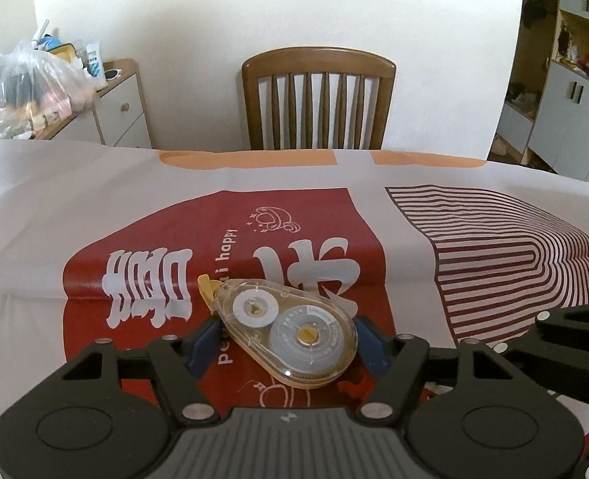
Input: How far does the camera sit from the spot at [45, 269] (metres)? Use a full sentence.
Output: The distance between the lens and the spot at [45, 269] is 0.179 m.
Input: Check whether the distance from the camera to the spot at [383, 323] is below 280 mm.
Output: Yes
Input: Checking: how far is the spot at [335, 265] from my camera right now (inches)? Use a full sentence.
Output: From where the picture was taken, the spot at [335, 265] is about 7.1 in away.
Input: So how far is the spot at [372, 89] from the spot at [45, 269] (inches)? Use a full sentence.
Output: In the real scene, the spot at [372, 89] and the spot at [45, 269] are separated by 37.0 in, point to point.
